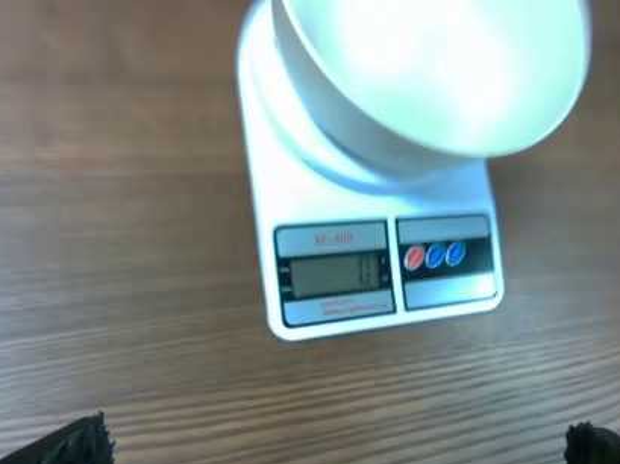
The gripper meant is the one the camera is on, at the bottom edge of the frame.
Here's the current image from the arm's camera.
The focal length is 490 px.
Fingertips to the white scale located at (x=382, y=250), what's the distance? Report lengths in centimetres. Around 19.6 centimetres
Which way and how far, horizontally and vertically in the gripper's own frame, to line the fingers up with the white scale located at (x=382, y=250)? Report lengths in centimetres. Right by 1.9 centimetres and down by 4.1 centimetres
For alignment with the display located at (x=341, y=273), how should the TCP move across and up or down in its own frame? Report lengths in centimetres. Left by 0.5 centimetres and down by 4.8 centimetres
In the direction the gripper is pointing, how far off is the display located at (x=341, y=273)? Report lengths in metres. Around 0.176 metres
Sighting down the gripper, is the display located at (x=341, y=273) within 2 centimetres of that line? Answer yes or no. No
